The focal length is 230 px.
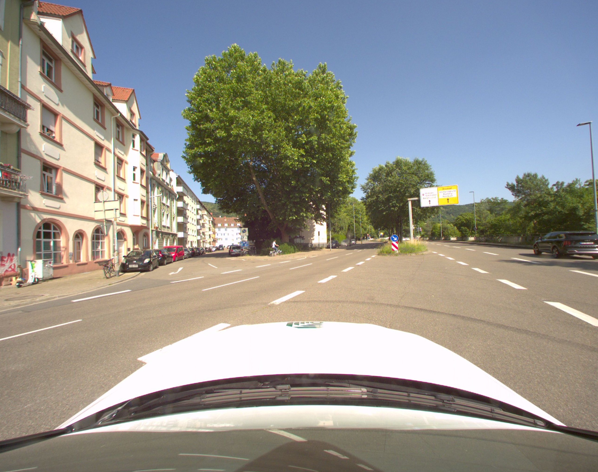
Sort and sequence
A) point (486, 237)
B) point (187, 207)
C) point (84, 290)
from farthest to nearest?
point (187, 207)
point (486, 237)
point (84, 290)

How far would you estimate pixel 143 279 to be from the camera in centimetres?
1171

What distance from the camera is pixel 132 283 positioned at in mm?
10390

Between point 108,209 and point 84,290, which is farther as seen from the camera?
point 108,209

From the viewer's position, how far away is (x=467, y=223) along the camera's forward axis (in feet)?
175

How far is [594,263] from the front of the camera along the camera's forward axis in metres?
11.4

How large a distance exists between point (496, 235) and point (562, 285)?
141 ft

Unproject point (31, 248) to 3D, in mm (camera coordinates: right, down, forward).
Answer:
(-14058, 663, 12102)

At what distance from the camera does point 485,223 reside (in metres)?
42.6

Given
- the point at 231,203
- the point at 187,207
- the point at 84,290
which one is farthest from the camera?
the point at 187,207

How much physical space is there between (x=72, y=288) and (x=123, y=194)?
15627 mm

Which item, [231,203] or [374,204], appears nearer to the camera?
[231,203]

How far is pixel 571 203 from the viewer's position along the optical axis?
21274 mm

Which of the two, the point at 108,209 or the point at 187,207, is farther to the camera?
the point at 187,207

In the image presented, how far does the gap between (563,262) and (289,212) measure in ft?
66.4

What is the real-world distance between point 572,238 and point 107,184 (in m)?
33.0

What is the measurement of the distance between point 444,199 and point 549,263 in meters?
17.1

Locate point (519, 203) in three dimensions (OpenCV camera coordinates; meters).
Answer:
(32.05, -4.62, 32.49)

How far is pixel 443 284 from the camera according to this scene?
23.2ft

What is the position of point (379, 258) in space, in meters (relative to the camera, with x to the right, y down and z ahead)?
(5.70, 1.61, 16.07)

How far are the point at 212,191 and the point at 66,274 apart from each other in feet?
58.4

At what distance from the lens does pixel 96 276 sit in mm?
13762

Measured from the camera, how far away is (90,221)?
670 inches
